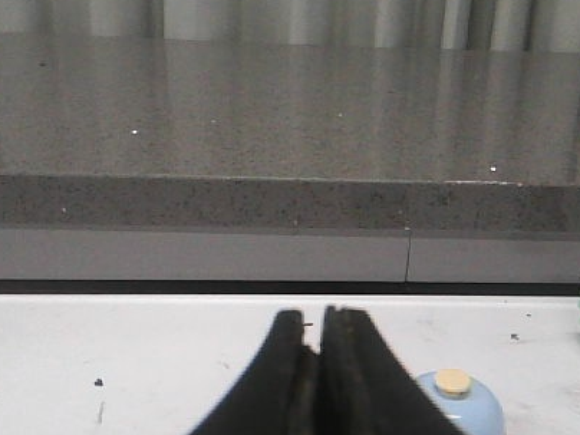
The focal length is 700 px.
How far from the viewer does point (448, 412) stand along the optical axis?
1.204 ft

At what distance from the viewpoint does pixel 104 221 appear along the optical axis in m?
0.519

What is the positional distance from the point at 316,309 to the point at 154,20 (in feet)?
2.475

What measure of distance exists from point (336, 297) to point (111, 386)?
0.181 meters

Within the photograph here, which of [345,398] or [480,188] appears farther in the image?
[480,188]

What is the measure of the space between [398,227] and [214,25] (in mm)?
681

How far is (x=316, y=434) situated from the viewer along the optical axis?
3.97 inches

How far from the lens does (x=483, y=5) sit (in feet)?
3.587

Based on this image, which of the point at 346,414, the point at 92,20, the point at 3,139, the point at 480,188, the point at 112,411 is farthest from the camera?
the point at 92,20

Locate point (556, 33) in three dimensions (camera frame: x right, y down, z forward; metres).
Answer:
(0.422, -0.292, 1.096)

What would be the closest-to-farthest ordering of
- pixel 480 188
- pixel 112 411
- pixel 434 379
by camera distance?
1. pixel 434 379
2. pixel 112 411
3. pixel 480 188

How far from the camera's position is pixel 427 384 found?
0.387m

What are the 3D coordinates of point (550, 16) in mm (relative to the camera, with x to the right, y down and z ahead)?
(412, -318, 1093)

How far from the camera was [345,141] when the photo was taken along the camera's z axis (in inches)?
23.49

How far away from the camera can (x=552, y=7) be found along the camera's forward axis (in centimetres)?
108.7

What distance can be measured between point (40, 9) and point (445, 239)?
0.819m

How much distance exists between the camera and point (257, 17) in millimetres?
1121

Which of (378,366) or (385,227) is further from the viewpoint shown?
(385,227)

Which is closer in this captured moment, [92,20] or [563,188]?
[563,188]

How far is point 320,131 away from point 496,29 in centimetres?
59.7

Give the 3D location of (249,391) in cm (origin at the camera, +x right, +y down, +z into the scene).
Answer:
(-0.5, 2.3, 9.3)

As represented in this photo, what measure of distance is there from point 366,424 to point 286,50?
99.2 cm

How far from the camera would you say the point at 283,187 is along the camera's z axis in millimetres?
506
